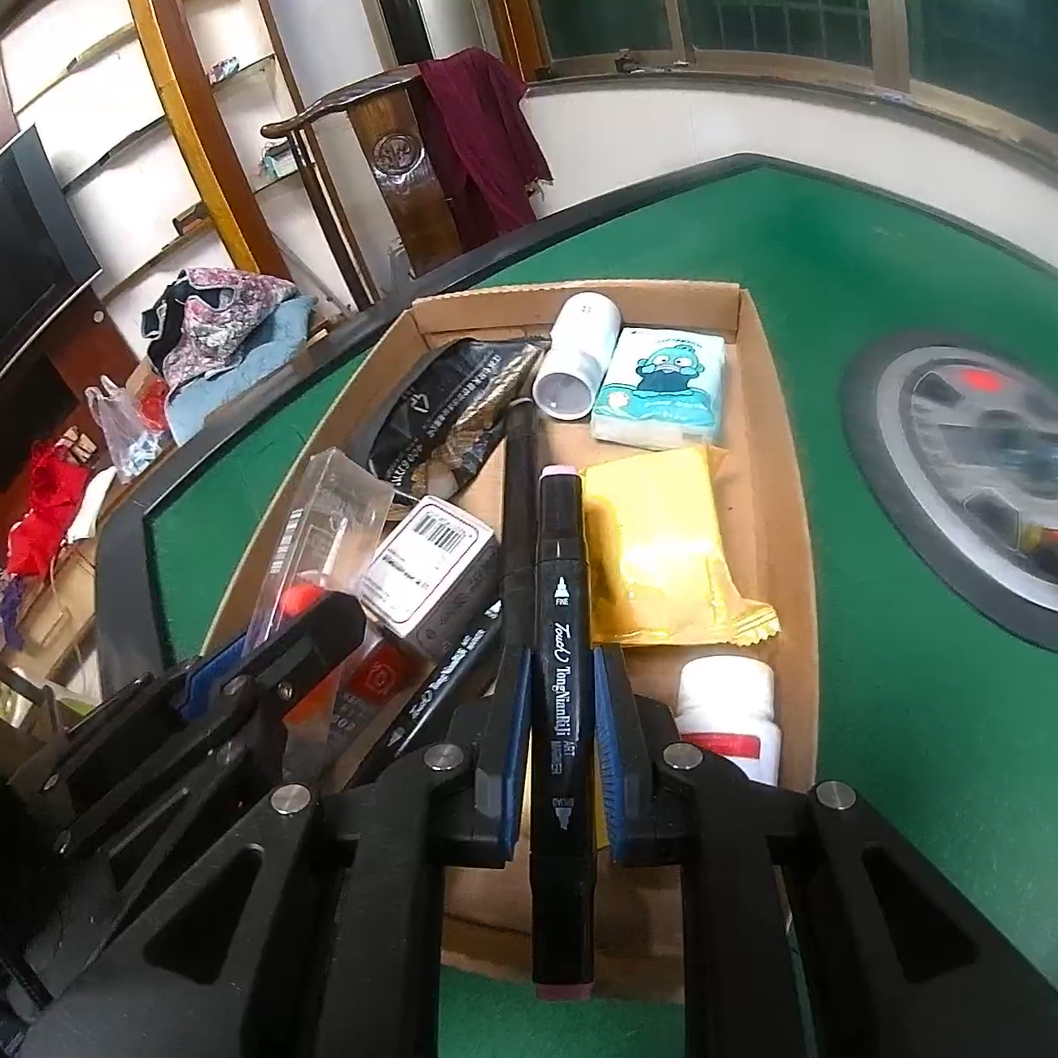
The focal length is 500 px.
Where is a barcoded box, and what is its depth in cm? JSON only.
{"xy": [430, 571], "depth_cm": 15.4}
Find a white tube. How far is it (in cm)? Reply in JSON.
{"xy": [576, 357], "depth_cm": 21.5}
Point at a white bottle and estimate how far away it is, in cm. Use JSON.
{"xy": [726, 706], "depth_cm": 11.7}
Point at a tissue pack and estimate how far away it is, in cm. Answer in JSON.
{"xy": [662, 389], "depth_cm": 20.8}
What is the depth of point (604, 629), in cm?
15.3
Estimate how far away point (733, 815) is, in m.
0.064
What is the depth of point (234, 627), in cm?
16.8
